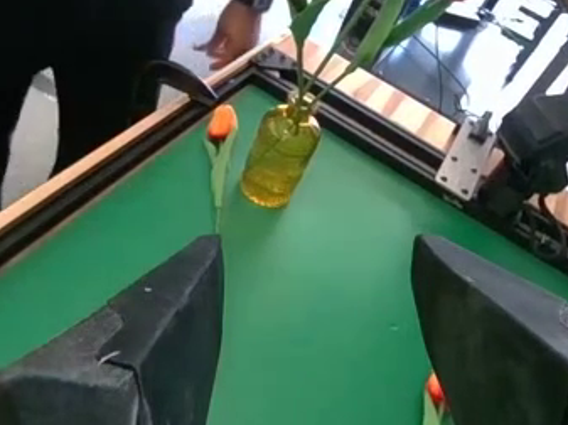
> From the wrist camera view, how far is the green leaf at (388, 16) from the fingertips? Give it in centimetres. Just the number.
35.8
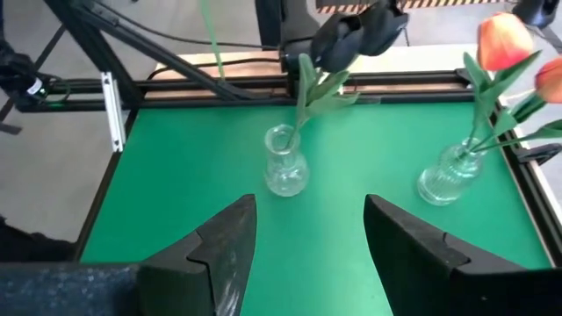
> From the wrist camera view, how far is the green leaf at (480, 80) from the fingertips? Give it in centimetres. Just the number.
25.7
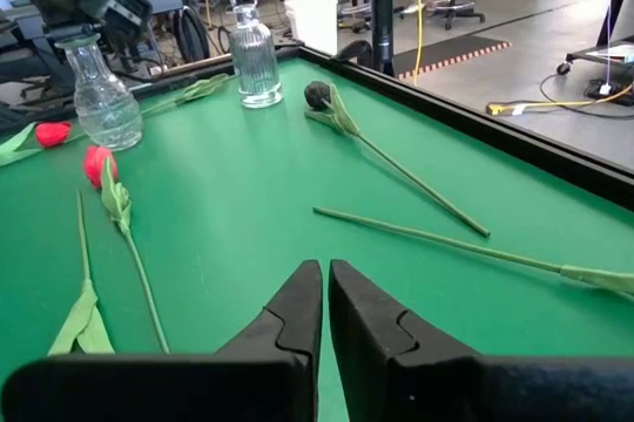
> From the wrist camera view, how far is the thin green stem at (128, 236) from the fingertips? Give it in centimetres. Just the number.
27.1
